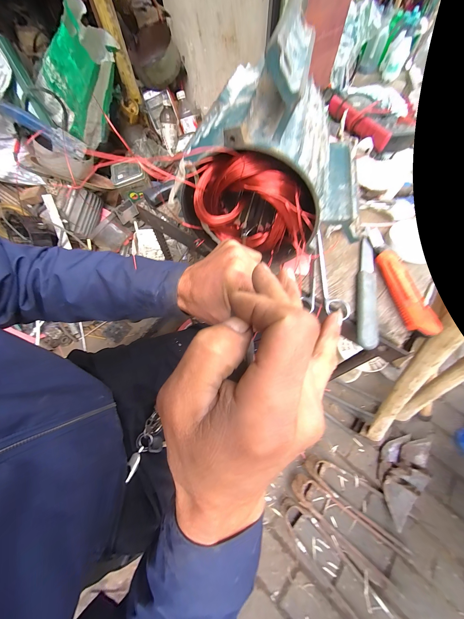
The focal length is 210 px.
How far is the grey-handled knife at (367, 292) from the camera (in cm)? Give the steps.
Edge pixels: (363, 236), (368, 350)
Actual size parallel to the image plane ~ 16.4 cm
Size in pixels = sqrt((368 - 363)**2 + (350 - 236)**2) = 114 px
Distance = focal length * actual size / size in pixels = 210 * 16.4 / 114 = 30.2 cm
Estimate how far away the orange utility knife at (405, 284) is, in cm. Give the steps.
Edge pixels: (366, 229), (434, 335)
Actual size parallel to the image plane ~ 18.4 cm
Size in pixels = sqrt((434 - 366)**2 + (335 - 229)**2) = 126 px
Distance = focal length * actual size / size in pixels = 210 * 18.4 / 126 = 30.7 cm
